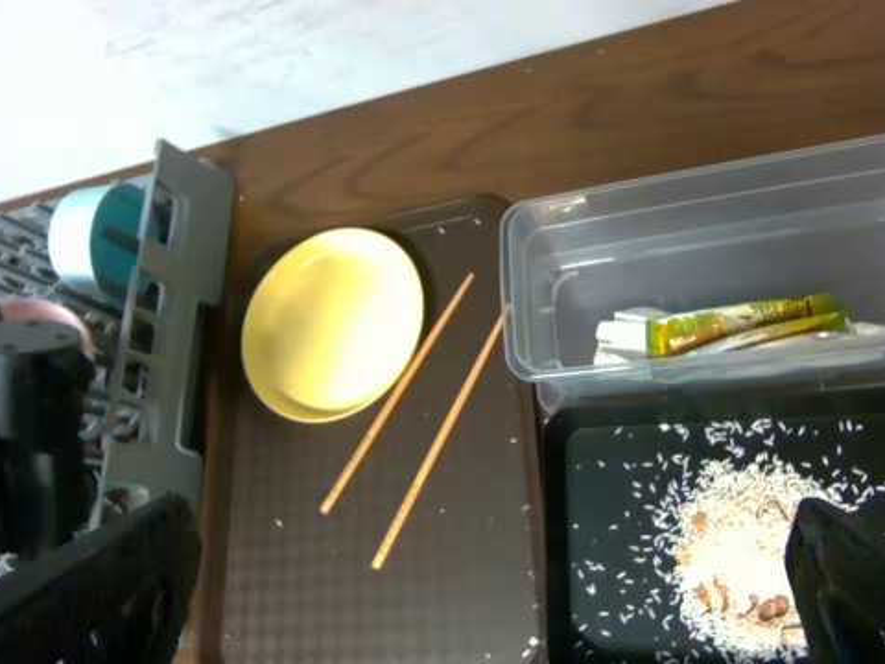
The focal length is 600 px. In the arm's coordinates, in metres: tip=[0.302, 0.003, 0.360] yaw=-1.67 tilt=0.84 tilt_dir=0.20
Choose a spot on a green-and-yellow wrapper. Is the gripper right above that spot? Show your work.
Green-and-yellow wrapper: pixel (681, 332)
Going straight down, the gripper lands at: (647, 559)
Error right in the picture ~ 0.038 m
Error up in the picture ~ 0.152 m
Picture right, in the arm's axes = (cos(yaw), sin(yaw)) = (cos(-1.67), sin(-1.67)) = (-0.099, -0.995)
Picture up, in the arm's axes = (-sin(yaw), cos(yaw)) = (0.995, -0.099)
Move = error right * picture right + error up * picture up = 0.038 * (-0.099, -0.995) + 0.152 * (0.995, -0.099) = (0.147, -0.053) m
Target = tip + move = (0.302, 0.003) + (0.147, -0.053) = (0.449, -0.050) m
Length of the move = sqrt(0.147**2 + (-0.053)**2) = 0.156 m
Lined up (within 0.02 m)? 0.156 >= 0.02, so no
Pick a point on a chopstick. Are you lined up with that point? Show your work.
Chopstick: pixel (436, 332)
Going straight down, the gripper lands at: (647, 559)
Error right in the picture ~ -0.165 m
Error up in the picture ~ 0.185 m
Picture right, in the arm's axes = (cos(yaw), sin(yaw)) = (cos(-1.67), sin(-1.67)) = (-0.099, -0.995)
Picture up, in the arm's axes = (-sin(yaw), cos(yaw)) = (0.995, -0.099)
Move = error right * picture right + error up * picture up = -0.165 * (-0.099, -0.995) + 0.185 * (0.995, -0.099) = (0.200, 0.146) m
Target = tip + move = (0.302, 0.003) + (0.200, 0.146) = (0.502, 0.149) m
Length of the move = sqrt(0.200**2 + 0.146**2) = 0.248 m
Lined up (within 0.02 m)? 0.248 >= 0.02, so no
